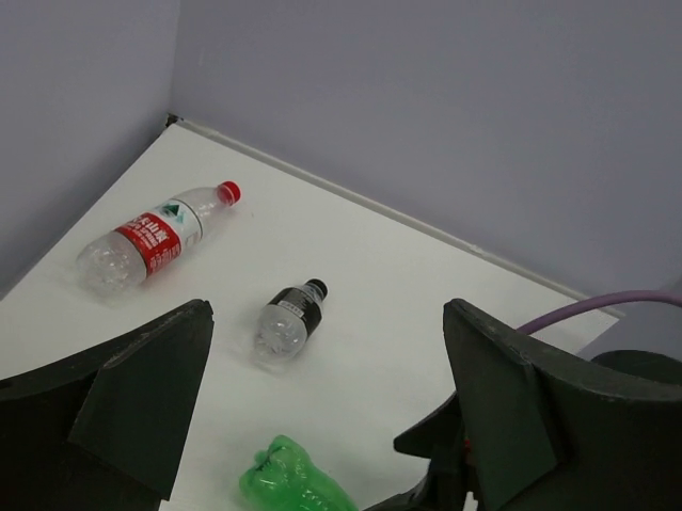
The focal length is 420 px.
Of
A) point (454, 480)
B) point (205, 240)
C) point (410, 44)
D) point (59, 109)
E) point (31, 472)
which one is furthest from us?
point (410, 44)

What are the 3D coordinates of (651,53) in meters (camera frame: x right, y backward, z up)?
(0.421, -0.561, 0.273)

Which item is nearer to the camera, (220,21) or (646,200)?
(220,21)

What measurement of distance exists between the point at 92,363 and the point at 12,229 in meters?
0.45

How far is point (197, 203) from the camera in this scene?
514 millimetres

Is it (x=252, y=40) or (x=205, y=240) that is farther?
(x=252, y=40)

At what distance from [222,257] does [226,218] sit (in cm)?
7.6

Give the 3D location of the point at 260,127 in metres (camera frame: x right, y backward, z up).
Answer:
(-0.138, -0.721, 0.220)

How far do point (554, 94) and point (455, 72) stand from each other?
0.15 meters

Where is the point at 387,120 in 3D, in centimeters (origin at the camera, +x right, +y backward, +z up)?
(7.6, -67.9, 22.0)

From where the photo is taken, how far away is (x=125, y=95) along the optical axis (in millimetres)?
552

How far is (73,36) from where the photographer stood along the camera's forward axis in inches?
16.08

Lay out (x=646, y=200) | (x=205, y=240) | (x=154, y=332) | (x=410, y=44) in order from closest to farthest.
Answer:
1. (x=154, y=332)
2. (x=205, y=240)
3. (x=410, y=44)
4. (x=646, y=200)

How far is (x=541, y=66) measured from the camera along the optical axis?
0.59m

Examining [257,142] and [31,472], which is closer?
[31,472]

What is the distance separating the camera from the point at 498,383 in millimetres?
99

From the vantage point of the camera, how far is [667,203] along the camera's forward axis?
703 mm

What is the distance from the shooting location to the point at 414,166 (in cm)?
72.9

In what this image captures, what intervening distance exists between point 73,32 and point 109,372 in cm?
45.3

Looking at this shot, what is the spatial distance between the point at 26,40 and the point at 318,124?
1.368 ft

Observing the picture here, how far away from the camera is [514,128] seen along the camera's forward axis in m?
0.66

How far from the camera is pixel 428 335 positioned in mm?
597

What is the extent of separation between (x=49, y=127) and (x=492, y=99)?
1.892 ft
